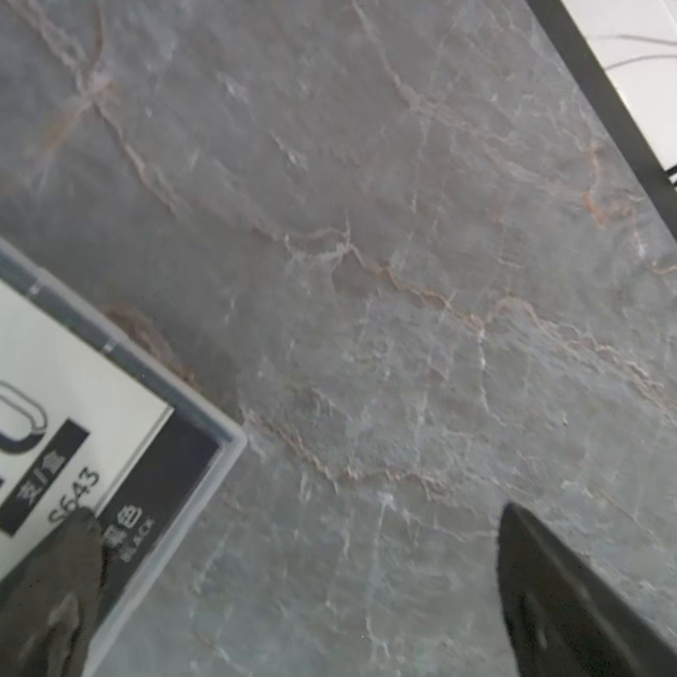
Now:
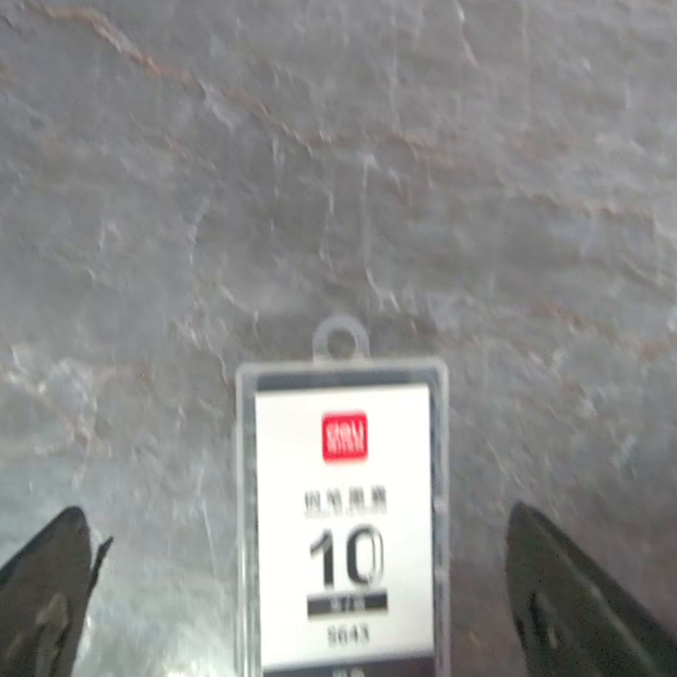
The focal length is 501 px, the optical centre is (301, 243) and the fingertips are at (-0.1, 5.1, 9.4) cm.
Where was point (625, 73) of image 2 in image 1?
[589, 427]
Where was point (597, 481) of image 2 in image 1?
out of view
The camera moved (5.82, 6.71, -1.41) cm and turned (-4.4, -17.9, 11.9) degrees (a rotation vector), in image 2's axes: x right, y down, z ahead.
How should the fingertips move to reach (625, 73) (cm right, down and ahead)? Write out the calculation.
Same point in image 1: (589, 427)
Lens distortion: small, but non-square pixels can throw off triangulation
Depth by eye ≈ 14.8 cm
Right of the camera ≈ 9.6 cm
Down from the camera ≈ -4.7 cm
From the fingertips = (right, down, depth) - fingertips = (9.6, -4.7, 14.8) - (-0.1, 5.1, 9.4) = (9.7, -9.8, 5.4) cm
Between the fingers? no
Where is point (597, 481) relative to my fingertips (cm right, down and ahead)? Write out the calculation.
Same point in image 1: out of view, so can't triangulate
Depth by eye ≈ 14.7 cm
Right of the camera ≈ 8.7 cm
Down from the camera ≈ 6.5 cm
From the fingertips = (right, down, depth) - fingertips = (8.7, 6.5, 14.7) - (-0.1, 5.1, 9.4) = (8.8, 1.4, 5.3) cm
Between the fingers? no
